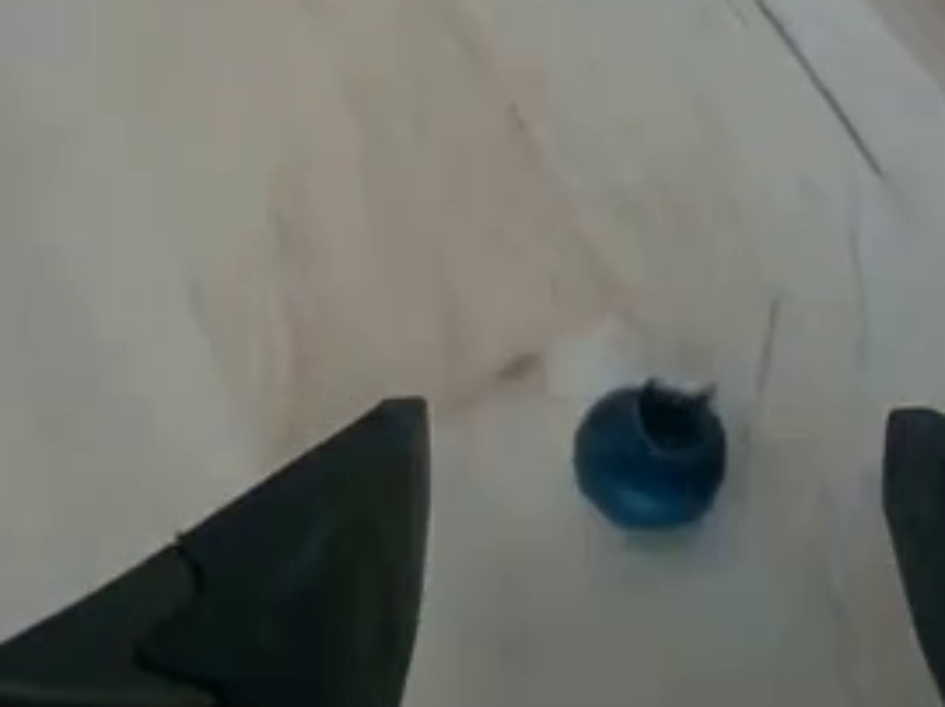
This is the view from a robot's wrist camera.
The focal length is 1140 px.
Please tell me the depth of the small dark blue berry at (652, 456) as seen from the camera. About 0.114 metres.
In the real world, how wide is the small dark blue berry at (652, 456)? About 0.015 metres.
